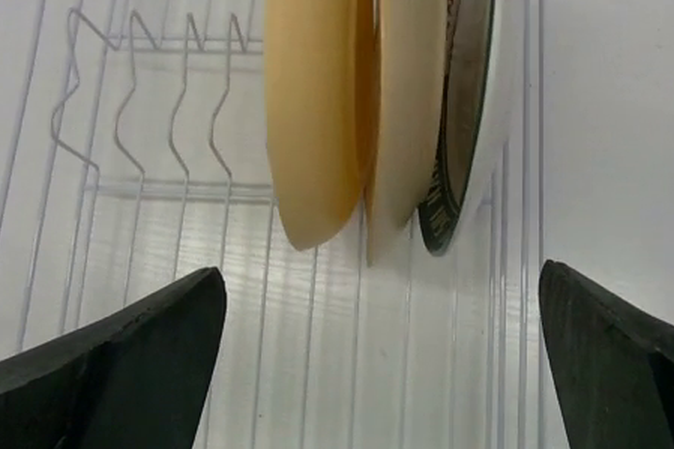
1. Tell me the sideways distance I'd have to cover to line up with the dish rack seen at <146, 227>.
7in to the left
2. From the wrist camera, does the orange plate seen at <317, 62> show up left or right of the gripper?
Left
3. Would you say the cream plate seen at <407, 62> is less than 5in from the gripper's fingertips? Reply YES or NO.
YES
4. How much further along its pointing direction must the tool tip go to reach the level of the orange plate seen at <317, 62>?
4in
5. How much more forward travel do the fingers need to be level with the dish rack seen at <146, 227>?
7in
